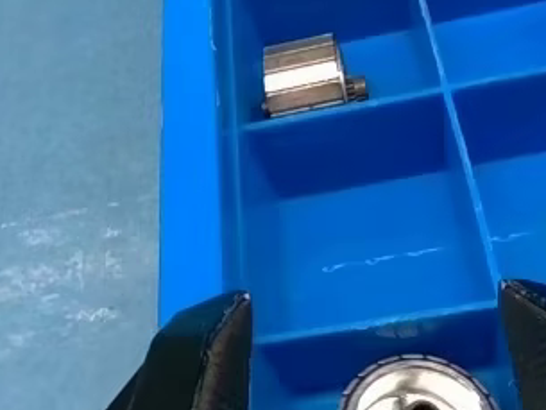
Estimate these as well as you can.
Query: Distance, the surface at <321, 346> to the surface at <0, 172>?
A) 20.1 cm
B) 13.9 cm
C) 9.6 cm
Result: B
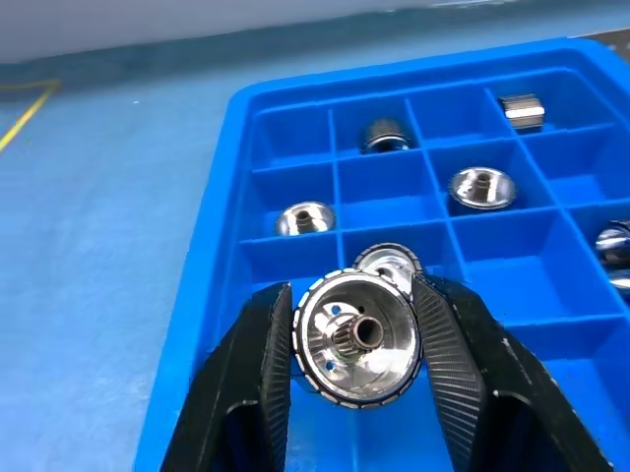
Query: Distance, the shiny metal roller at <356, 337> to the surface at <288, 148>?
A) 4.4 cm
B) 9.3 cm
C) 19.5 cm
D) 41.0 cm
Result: C
